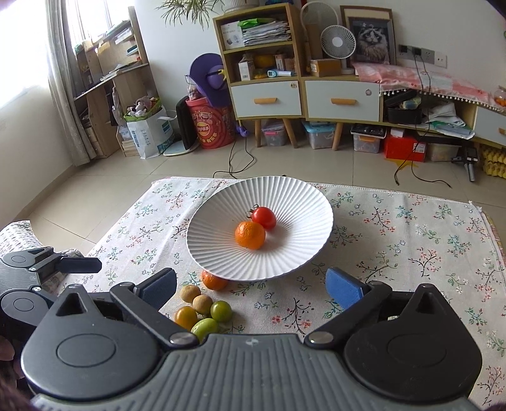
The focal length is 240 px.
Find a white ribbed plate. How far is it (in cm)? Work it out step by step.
Location: (303, 211)
Endpoints: (186, 243), (333, 214)
Size in the image = √((333 − 186)² + (243 − 214)²) = 150 px
Real size ≈ 20.7 cm
Depth = focal length × real size ÷ size in the image = 240 × 20.7 ÷ 150 = 33.1 cm
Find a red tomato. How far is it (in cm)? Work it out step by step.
Location: (262, 216)
Endpoints: (253, 210), (275, 225)
Size in the image = √((275 − 253)² + (225 − 210)²) = 27 px
Real size ≈ 3.9 cm
Depth = focal length × real size ÷ size in the image = 240 × 3.9 ÷ 27 = 34.7 cm
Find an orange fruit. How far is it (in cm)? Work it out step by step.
Location: (250, 233)
Endpoints: (235, 231), (264, 238)
Size in the image = √((264 − 235)² + (238 − 231)²) = 30 px
Real size ≈ 4.2 cm
Depth = focal length × real size ÷ size in the image = 240 × 4.2 ÷ 30 = 33.6 cm
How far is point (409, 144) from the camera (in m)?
0.946
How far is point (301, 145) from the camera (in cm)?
127.2
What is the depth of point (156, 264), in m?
0.356
